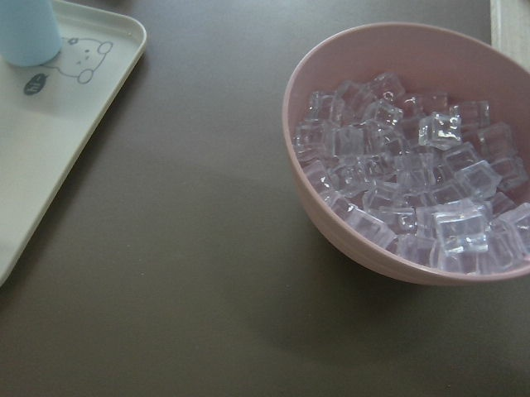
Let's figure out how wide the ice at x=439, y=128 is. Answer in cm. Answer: 3.0cm
